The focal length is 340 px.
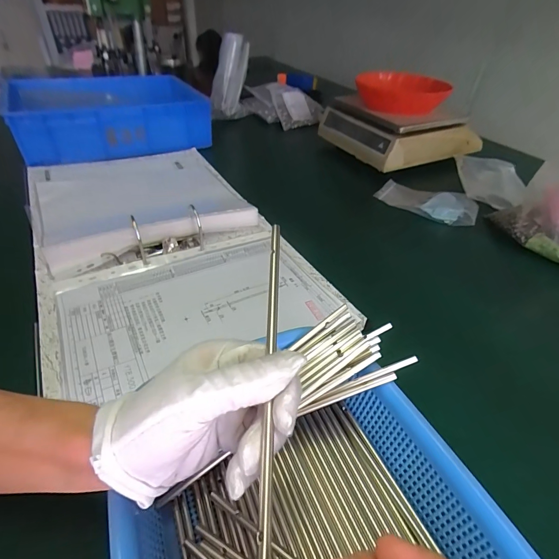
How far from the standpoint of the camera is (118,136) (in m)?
0.67

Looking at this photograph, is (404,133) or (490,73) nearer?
(404,133)

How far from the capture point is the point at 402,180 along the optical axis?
2.333 feet

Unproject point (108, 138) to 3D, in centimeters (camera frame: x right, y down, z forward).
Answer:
(-33.8, -27.9, 66.4)

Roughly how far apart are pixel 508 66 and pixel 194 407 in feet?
6.06

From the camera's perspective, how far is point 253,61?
1.20 meters

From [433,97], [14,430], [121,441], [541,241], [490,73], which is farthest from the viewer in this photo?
[490,73]

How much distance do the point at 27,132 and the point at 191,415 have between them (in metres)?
0.70

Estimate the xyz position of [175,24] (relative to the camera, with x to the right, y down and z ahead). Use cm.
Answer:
(-54.0, -132.0, 174.0)

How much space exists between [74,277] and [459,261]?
0.62 metres

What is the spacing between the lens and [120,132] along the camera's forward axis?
2.165 ft

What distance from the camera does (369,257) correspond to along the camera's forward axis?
0.69m

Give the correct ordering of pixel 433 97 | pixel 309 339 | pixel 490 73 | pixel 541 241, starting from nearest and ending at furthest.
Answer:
1. pixel 309 339
2. pixel 541 241
3. pixel 433 97
4. pixel 490 73

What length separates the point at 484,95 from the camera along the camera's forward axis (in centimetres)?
148.6

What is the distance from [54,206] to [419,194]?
0.65 metres

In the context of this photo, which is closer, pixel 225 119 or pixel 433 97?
pixel 433 97

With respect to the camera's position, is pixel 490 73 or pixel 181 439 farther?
pixel 490 73

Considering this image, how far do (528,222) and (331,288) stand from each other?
1.164ft

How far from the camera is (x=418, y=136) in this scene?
687mm

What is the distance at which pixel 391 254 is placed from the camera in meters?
0.66

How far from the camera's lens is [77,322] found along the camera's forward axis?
37.8cm

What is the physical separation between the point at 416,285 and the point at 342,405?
1.401ft

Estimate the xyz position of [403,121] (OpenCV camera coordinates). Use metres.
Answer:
(0.244, -0.311, 0.661)
